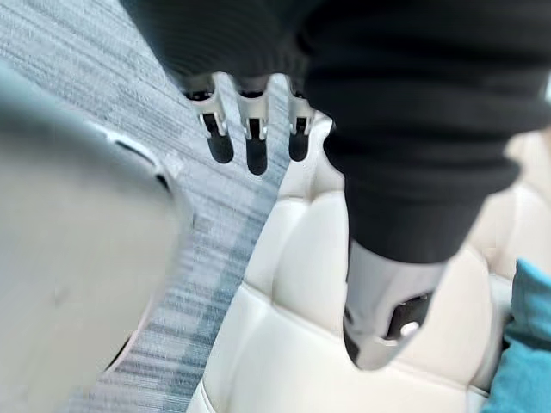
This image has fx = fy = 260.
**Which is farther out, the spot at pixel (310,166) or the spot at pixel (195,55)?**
The spot at pixel (310,166).

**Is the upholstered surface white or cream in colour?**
Yes, it is

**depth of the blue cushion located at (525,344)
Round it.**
15 inches.

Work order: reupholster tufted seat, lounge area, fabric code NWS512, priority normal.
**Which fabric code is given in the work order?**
NWS512

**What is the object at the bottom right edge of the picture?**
A teal cushion

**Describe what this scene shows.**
A robot hand with black and silver fingers reaches in from the top of the view, over a cream tufted seat with a teal item at its edge. The floor below is covered in streaky grey carpet, and a blurry, pale, smooth object fills the left side.

